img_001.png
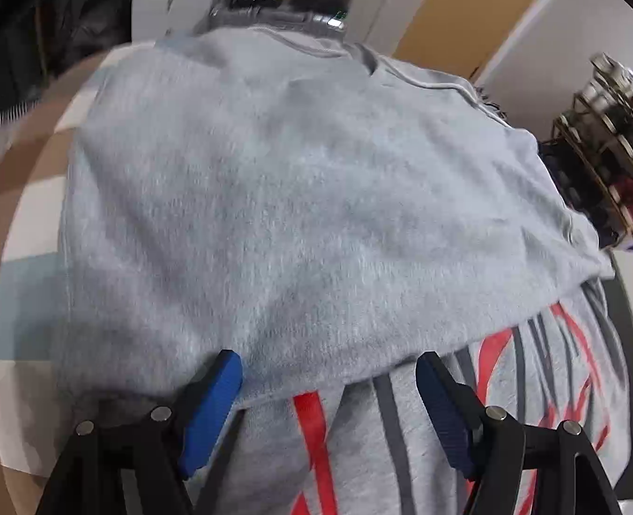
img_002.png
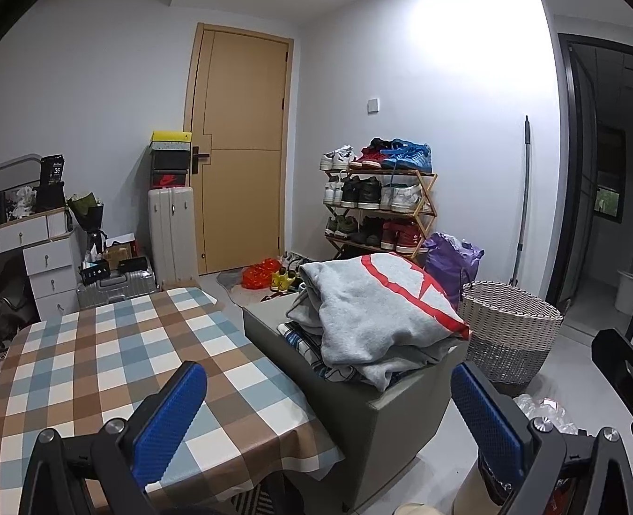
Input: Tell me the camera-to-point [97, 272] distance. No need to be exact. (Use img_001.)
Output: It's about 94 mm away.
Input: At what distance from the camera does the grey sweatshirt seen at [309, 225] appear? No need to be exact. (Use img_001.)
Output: Roughly 132 mm.
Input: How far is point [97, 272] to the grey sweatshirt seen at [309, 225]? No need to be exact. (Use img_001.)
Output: I get 96 mm.
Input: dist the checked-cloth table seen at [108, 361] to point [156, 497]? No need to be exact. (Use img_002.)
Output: 294 mm or so.
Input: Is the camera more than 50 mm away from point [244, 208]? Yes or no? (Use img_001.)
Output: Yes.
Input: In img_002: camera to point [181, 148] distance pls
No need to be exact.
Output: I'd estimate 1462 mm.
